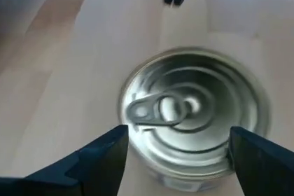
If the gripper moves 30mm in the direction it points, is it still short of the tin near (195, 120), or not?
nope
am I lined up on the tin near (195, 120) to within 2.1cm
yep
